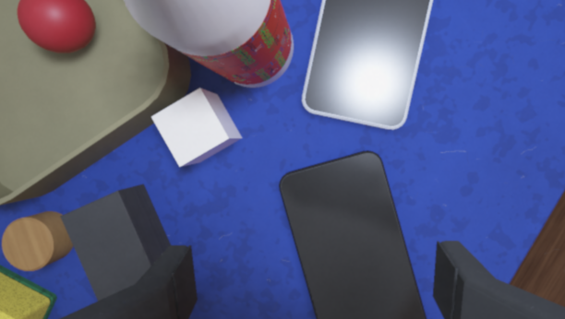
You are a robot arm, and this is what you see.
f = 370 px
Looking at this photo, what's the depth of the ball near (56,18)? Answer in cm. Digits only.
Answer:
23.1
Relative to the camera, is the block near (197,127) nearer than the tray near (15,86)?
Answer:
Yes.
What is the distance between the camera and the cylinder near (36,241)? Answer in cm. Digits only.
Answer:
26.2
Work out how far the phone near (356,264) is from the camera's viewpoint. Answer in cm. Digits only.
Answer:
25.1
